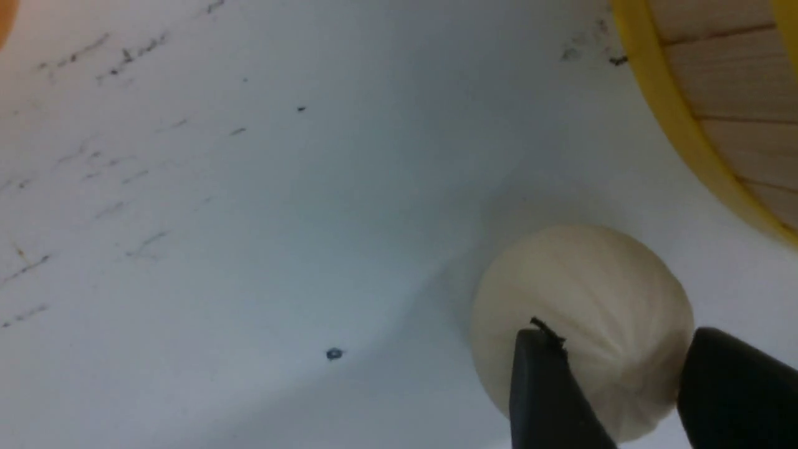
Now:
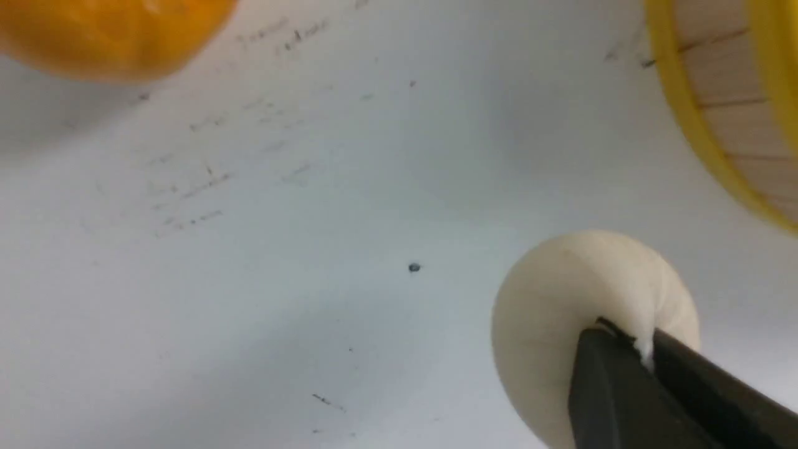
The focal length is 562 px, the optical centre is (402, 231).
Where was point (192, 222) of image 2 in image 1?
[11, 321]
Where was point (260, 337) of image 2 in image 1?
out of view
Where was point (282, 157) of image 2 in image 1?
[126, 223]
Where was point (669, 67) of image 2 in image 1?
[649, 63]
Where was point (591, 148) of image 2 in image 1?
[550, 177]
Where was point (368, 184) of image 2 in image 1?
[254, 248]
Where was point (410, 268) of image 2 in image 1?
[328, 355]
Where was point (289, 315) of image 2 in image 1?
[167, 428]
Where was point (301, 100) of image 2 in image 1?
[143, 143]
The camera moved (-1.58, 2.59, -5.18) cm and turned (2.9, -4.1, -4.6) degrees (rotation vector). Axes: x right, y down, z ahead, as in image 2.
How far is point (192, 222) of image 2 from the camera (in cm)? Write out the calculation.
Same point in image 1: (11, 321)
Lens distortion: small
With the camera's turn undone = (11, 321) rotated by (-2.9, 4.1, 4.6) degrees = (58, 317)
Disparity in x = 58 - 192 = -134 px
Pixels from centre = 58 - 402 = -344 px
Depth = (focal length * move right - pixels from centre * move ahead) / disparity = (562 * (-1.58) - (-344) * (-5.18)) / (-134) = (-887.96 - 1781.92) / (-134) = -2669.88 / (-134) = 19.9 cm
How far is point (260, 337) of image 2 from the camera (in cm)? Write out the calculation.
Same point in image 1: out of view, so can't triangulate
Depth by eye ≈ 21.1 cm
